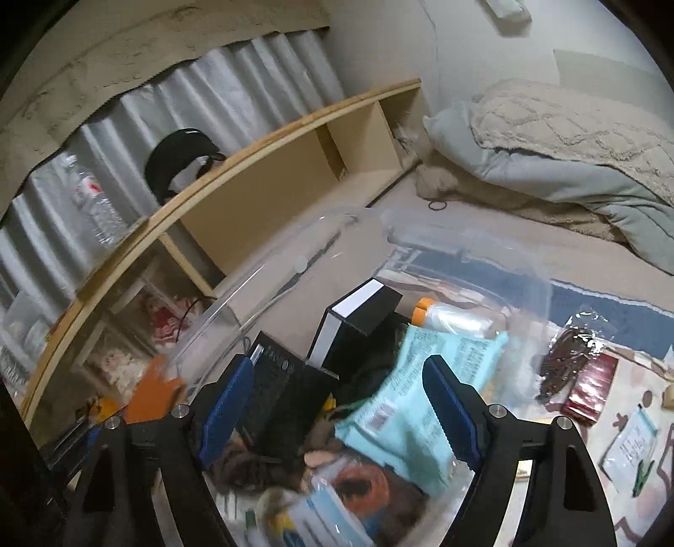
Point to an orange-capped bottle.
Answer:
(451,318)

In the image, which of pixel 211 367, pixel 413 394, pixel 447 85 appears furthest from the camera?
pixel 447 85

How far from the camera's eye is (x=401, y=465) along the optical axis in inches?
5.97

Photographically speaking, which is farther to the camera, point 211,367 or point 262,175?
point 262,175

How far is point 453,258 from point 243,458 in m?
0.28

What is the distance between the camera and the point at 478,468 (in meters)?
0.06

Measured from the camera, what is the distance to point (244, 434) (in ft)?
0.65

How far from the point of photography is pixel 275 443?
19.6 cm

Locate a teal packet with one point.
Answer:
(417, 391)

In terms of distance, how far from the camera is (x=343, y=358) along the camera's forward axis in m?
0.26

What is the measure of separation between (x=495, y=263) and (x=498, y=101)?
56.8cm

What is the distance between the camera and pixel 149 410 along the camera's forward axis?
0.376 ft

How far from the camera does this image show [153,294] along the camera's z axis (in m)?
0.47

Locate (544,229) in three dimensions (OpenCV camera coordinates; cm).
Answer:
(46.2, -13.5, 43.6)

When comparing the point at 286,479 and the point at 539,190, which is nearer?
the point at 286,479

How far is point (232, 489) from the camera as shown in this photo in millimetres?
166

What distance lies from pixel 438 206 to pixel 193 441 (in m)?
0.71

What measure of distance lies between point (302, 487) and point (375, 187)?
808mm

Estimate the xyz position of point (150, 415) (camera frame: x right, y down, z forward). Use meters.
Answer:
(-0.114, 0.076, 0.112)
